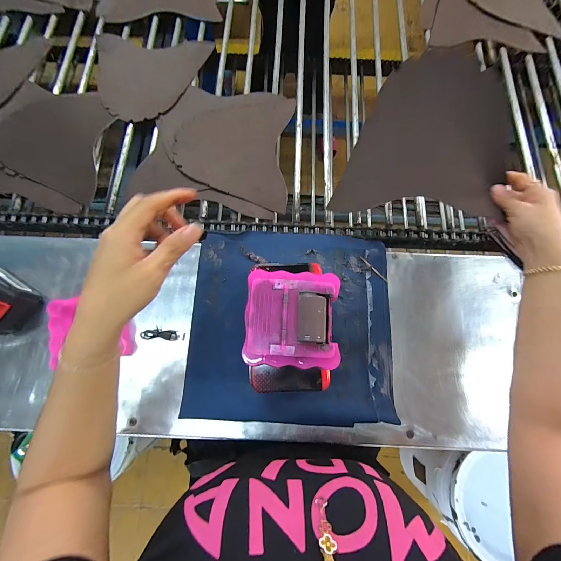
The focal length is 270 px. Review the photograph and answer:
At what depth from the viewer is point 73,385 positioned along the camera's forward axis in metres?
0.237

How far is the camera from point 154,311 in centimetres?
43.8

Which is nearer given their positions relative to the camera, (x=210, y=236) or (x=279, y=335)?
(x=279, y=335)

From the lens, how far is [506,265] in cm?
46.3

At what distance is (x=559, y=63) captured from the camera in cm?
60.1

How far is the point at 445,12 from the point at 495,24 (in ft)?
0.372

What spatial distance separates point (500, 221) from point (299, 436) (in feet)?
1.376

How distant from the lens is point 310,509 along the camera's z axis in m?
0.220

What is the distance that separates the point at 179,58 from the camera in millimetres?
601

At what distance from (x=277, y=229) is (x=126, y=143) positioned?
349 millimetres

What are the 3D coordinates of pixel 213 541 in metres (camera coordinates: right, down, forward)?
(-0.048, 0.188, 0.196)

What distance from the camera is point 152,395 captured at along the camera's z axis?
0.406 meters

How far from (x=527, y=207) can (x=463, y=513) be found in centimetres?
76.8

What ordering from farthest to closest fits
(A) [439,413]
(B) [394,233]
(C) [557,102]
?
(C) [557,102] → (B) [394,233] → (A) [439,413]

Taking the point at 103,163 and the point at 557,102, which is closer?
the point at 103,163

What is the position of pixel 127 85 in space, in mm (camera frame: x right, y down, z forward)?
(-321, -410, 573)

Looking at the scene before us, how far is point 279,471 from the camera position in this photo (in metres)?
0.257

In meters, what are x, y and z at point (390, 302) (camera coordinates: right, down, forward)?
(0.178, 0.036, 0.442)

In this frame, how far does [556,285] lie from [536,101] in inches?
19.77

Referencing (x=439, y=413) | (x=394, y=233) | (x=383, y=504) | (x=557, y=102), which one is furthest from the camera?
(x=557, y=102)

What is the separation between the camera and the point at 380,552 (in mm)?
192

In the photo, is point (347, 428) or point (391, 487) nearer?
point (391, 487)

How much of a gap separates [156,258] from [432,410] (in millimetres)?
432
